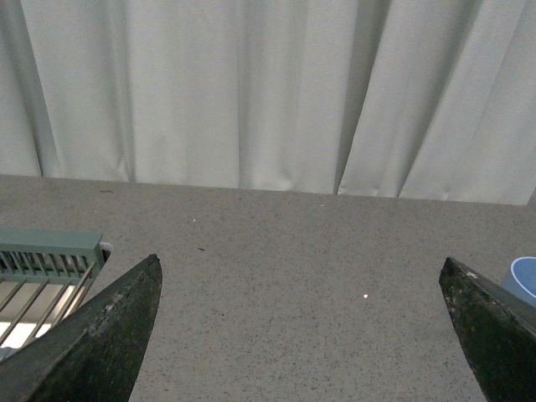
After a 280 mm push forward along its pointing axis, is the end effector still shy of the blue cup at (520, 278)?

No.

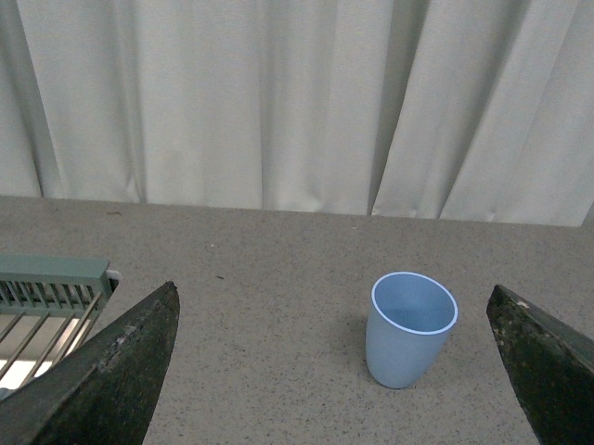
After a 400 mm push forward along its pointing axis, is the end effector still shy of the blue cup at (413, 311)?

No.

